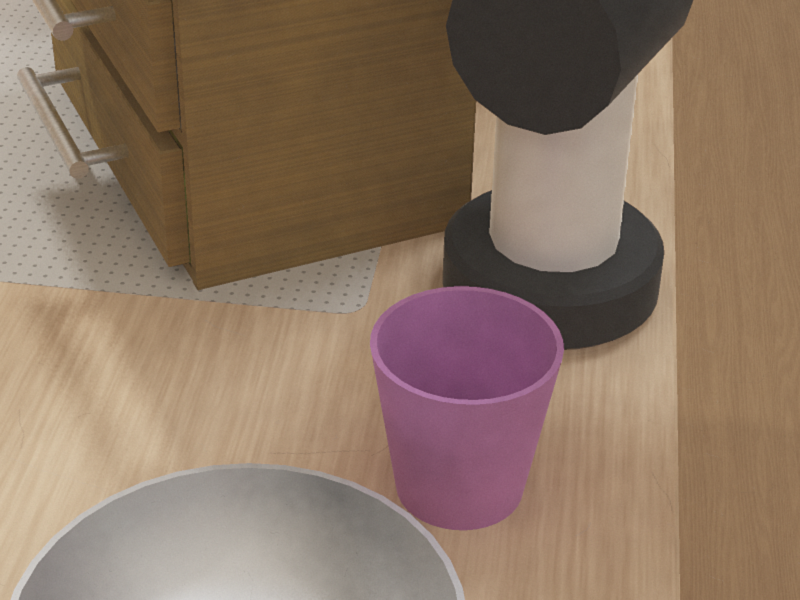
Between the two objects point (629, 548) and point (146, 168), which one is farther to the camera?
point (146, 168)

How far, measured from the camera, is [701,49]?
2.511m

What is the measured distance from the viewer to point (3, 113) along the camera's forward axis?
3.406ft

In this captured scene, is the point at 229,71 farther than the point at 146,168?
No

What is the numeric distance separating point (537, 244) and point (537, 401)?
0.159 meters

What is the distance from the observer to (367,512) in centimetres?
69.2

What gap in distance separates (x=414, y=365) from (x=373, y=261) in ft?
0.547

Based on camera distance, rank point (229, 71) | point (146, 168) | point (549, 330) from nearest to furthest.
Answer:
point (549, 330) < point (229, 71) < point (146, 168)

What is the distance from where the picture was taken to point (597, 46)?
742 millimetres

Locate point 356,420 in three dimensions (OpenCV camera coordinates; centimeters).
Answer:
(-2.1, 5.9, 80.0)

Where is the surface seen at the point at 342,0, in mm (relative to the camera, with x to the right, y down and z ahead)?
(-29, -151, 824)

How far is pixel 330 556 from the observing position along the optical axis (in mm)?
698

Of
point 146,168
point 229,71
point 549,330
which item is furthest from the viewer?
point 146,168

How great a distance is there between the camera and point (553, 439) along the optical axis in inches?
31.15

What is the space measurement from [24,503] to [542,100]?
1.002ft

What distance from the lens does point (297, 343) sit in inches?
33.45

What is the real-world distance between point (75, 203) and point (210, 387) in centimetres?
19.3

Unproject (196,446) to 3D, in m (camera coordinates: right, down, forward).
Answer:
(-0.098, 0.070, 0.783)

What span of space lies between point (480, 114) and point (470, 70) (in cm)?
26.5

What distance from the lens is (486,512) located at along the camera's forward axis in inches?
28.86

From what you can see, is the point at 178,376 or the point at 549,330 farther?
the point at 178,376

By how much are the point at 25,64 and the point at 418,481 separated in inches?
20.02

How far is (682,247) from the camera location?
2068 mm
